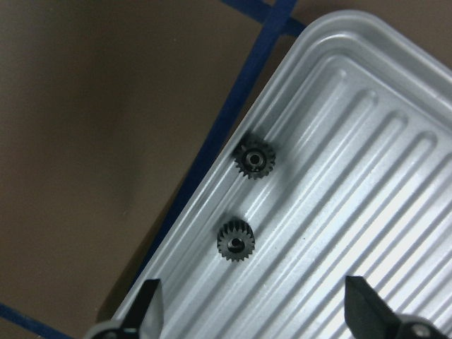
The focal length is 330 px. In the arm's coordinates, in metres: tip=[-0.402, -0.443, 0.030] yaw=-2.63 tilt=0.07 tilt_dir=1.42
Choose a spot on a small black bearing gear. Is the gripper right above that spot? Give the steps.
Small black bearing gear: pixel (236, 241)
Where the gripper would land: (249, 254)
Gap right in the picture ~ -0.008 m
Gap up in the picture ~ 0.011 m
Picture right, in the arm's axes = (cos(yaw), sin(yaw)) = (cos(-2.63), sin(-2.63)) = (-0.872, -0.490)
Picture up, in the arm's axes = (-sin(yaw), cos(yaw)) = (0.490, -0.872)
Move = gap right * picture right + gap up * picture up = -0.008 * (-0.872, -0.490) + 0.011 * (0.490, -0.872) = (0.012, -0.006) m
New position = tip + move = (-0.402, -0.443) + (0.012, -0.006) = (-0.390, -0.449) m
Distance to move = sqrt(0.012**2 + (-0.006)**2) = 0.013 m
Lined up (within 0.02 m)? 0.013 < 0.02, so yes
